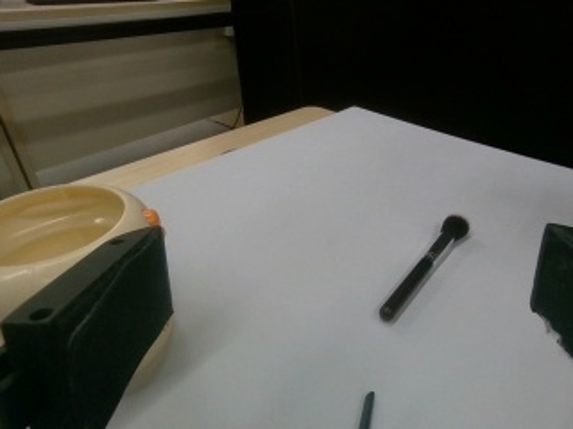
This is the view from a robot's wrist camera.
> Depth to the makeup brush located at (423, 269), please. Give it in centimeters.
Roughly 31.0 centimeters.
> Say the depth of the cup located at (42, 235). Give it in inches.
The cup located at (42, 235) sits about 9.9 inches away.
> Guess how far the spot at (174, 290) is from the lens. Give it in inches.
It's roughly 12.1 inches from the lens.
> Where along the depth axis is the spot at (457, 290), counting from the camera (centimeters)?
Estimated at 30.3 centimeters.
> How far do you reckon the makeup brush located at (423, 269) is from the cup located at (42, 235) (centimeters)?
About 27.4 centimeters apart.
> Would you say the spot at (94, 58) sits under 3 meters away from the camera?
yep
